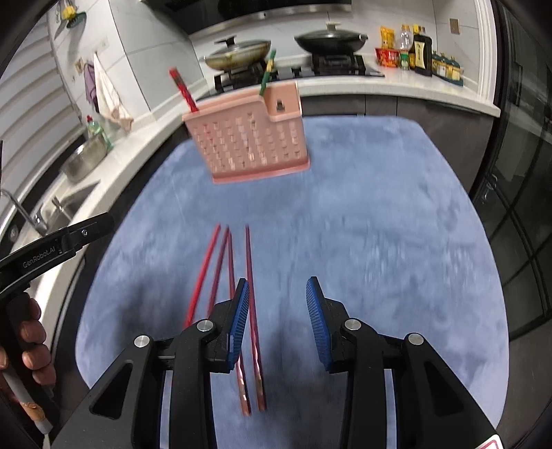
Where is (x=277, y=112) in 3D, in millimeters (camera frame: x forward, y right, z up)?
(325, 1, 205)

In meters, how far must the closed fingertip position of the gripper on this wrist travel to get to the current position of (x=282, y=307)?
0.106

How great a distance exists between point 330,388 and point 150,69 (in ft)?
3.682

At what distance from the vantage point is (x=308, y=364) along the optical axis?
181 millimetres

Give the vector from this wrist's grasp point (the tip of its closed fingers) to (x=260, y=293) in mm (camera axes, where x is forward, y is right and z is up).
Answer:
(111, -21, -34)

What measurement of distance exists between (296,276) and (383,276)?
10.2 centimetres

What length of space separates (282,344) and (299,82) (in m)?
0.738

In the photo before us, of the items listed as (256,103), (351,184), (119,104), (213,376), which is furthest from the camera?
(119,104)

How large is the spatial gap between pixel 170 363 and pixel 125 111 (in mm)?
1012

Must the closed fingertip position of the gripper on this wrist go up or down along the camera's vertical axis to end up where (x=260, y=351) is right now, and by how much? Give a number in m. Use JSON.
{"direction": "down", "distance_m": 0.087}

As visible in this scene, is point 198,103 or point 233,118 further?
point 198,103

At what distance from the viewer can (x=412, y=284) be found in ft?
0.665

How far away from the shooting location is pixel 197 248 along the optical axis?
30.1 centimetres

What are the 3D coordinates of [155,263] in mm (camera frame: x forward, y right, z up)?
(303, -196, -49)

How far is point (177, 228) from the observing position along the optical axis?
34.0 centimetres

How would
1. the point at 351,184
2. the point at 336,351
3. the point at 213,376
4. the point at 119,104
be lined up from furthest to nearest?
the point at 119,104 > the point at 351,184 > the point at 213,376 > the point at 336,351

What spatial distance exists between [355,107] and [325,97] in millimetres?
110

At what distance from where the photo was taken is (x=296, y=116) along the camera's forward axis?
0.929ft

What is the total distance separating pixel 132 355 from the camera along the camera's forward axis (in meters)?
0.053

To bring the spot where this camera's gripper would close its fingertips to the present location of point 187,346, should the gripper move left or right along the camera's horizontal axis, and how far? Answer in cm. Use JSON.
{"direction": "left", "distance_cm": 3.3}

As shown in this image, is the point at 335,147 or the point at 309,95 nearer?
the point at 335,147

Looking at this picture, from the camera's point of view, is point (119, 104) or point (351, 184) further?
point (119, 104)

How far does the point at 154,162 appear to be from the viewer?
577 mm

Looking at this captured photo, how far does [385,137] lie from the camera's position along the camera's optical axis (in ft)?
1.264

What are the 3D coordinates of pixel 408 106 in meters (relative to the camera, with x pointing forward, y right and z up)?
(0.551, 0.461, 0.441)

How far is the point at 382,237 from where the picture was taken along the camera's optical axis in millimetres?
249

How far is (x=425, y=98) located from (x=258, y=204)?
704 millimetres
